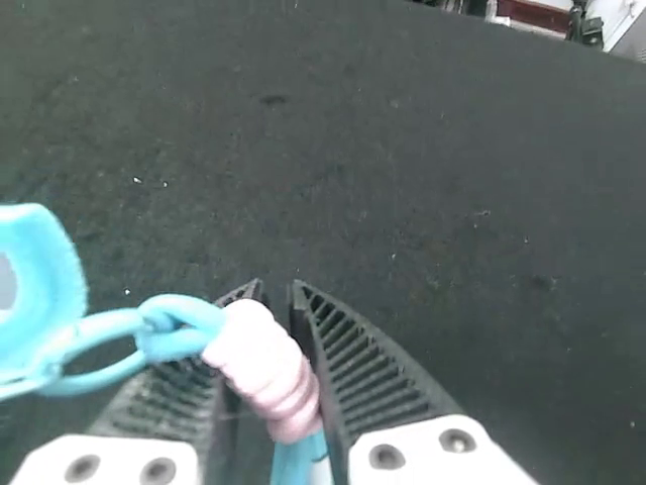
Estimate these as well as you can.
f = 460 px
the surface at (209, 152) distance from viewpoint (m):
0.26
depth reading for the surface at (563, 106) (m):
0.30
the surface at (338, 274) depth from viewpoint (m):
0.23
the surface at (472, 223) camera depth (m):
0.25
